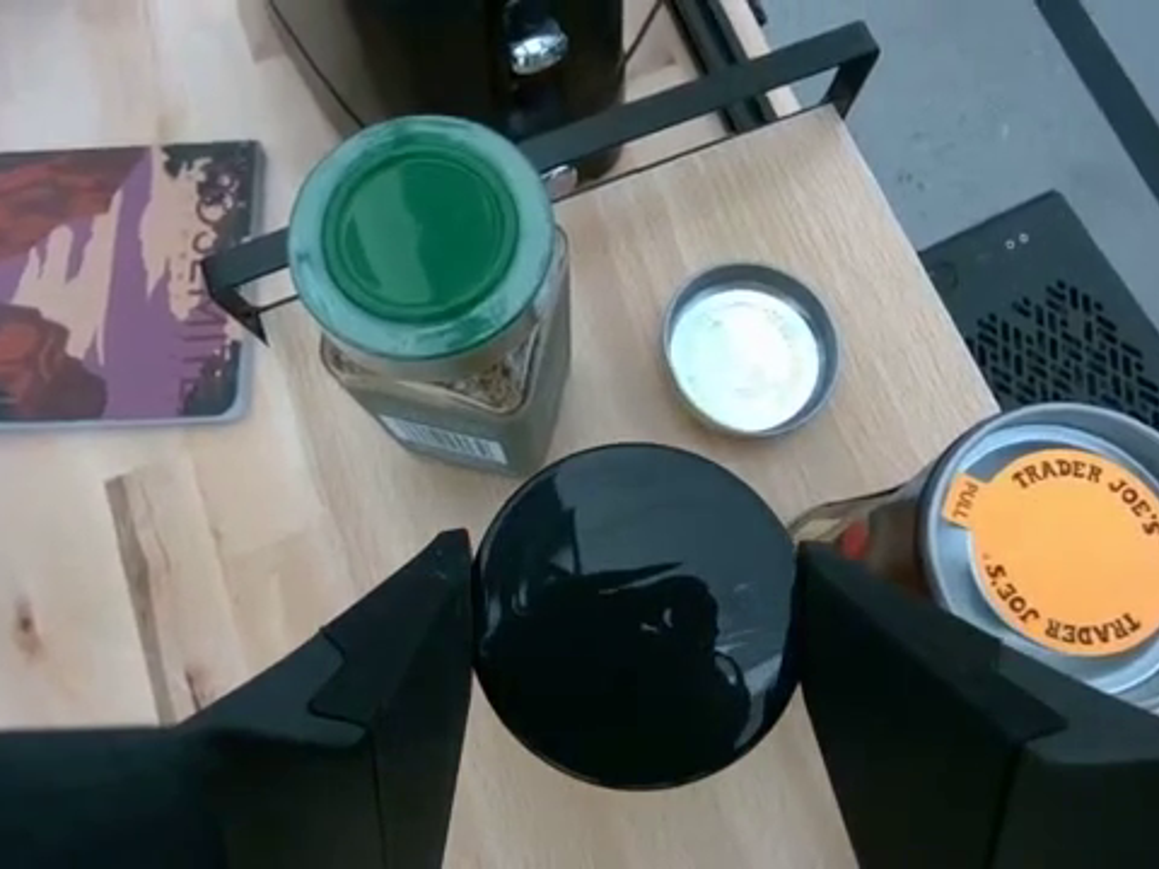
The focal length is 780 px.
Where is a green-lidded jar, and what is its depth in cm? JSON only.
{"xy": [421, 230], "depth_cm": 12.8}
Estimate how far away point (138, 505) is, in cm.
37.7
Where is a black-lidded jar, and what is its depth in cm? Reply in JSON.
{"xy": [631, 602], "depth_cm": 9.8}
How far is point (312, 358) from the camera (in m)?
0.24
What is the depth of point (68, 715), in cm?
35.5
